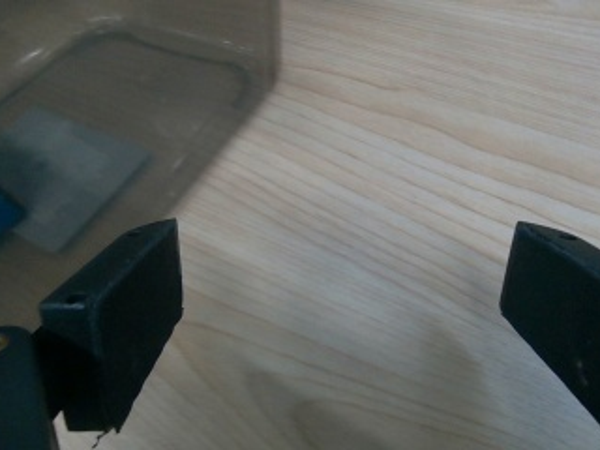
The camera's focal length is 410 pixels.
The z-distance from the camera to pixel (152, 34) is 21.2cm.
Seen from the camera, pixel (115, 415) lies at a depth of 6.6cm.
The photo places pixel (593, 17) at a depth of 19.1cm.
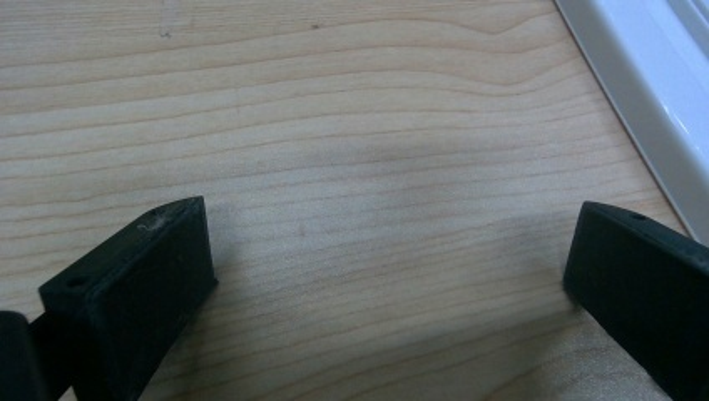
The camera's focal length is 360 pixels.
The z-distance from the camera to pixel (459, 86) is 12.3cm.
Seen from the camera, pixel (333, 109) lies at a depth of 11.8cm.
The photo places pixel (631, 304) at a depth of 7.0cm.
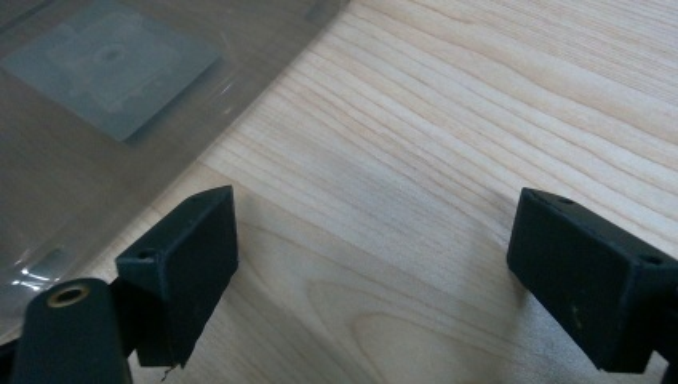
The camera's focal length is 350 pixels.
The z-distance from the camera to pixel (207, 128) is 12.3cm.
Seen from the camera, pixel (630, 58) lies at a depth of 13.9cm.
The photo places pixel (87, 69) at a depth of 13.6cm.
